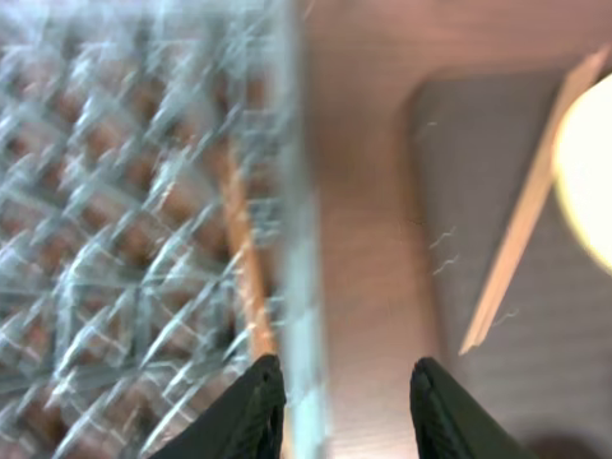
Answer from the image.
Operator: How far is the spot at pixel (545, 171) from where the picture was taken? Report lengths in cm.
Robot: The spot at pixel (545, 171) sits about 29.8 cm away.
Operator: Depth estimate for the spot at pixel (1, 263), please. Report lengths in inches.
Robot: The depth is 11.4 in.
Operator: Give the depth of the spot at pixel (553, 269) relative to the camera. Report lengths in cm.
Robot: About 28.3 cm.
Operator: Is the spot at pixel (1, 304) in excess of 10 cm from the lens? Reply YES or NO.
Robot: YES
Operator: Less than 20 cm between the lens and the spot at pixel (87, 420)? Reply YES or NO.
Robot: NO
